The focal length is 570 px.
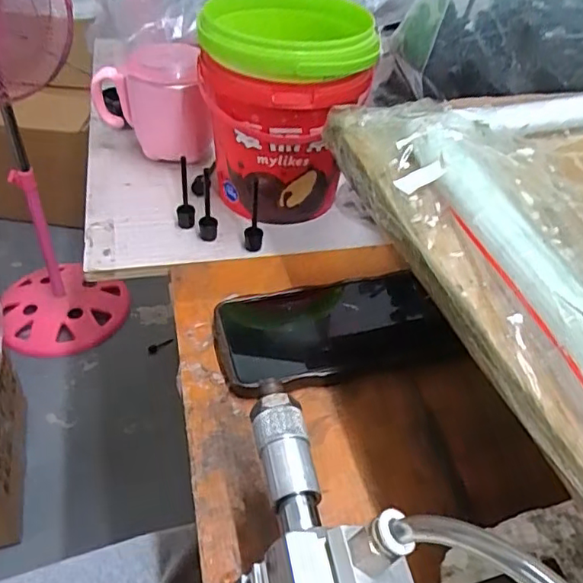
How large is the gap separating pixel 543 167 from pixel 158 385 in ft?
3.58

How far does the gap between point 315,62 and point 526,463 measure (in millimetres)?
284

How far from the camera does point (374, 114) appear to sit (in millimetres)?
342

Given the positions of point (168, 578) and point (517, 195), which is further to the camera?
point (168, 578)

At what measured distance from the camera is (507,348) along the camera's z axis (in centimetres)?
21.1

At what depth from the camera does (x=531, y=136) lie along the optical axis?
0.32 m

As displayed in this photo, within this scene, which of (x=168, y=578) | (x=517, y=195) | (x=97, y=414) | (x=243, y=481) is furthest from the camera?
(x=97, y=414)

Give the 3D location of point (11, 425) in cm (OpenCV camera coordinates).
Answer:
(-51.5, 24.6, 104.5)

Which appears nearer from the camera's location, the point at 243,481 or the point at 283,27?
the point at 243,481

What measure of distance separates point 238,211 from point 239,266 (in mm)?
70

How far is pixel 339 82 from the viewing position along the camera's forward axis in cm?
40.4

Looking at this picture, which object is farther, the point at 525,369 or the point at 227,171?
the point at 227,171

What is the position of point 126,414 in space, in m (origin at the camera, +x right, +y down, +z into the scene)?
(-0.349, 0.261, 1.209)

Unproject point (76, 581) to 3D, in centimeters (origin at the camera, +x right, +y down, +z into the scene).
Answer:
(-15.8, 21.3, 41.9)

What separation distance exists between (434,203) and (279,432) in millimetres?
129

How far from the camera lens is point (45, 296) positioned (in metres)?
1.35

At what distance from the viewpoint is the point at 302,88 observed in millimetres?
398

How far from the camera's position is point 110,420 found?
119.1 cm

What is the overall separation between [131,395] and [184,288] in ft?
2.94

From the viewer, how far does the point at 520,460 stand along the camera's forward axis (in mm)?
330

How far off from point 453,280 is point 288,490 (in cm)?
11.0

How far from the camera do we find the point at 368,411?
34.6cm

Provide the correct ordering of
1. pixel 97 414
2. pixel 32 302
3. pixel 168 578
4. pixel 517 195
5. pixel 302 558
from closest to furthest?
1. pixel 302 558
2. pixel 517 195
3. pixel 168 578
4. pixel 97 414
5. pixel 32 302
